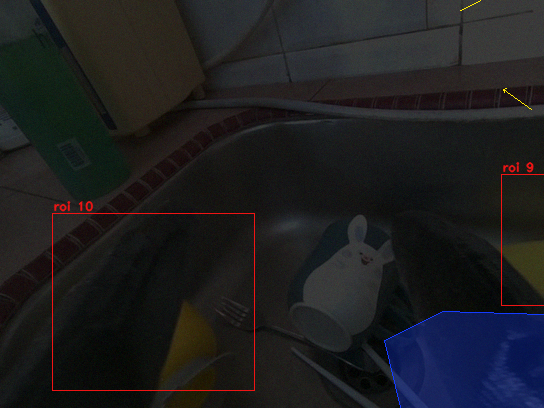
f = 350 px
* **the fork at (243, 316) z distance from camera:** 35.4 cm
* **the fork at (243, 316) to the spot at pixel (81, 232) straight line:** 17.4 cm
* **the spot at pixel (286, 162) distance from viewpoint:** 38.3 cm
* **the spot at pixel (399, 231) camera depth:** 9.7 cm
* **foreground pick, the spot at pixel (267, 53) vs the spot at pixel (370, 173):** the spot at pixel (370, 173)
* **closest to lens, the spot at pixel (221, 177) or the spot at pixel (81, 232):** the spot at pixel (81, 232)
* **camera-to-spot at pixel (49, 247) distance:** 26.5 cm
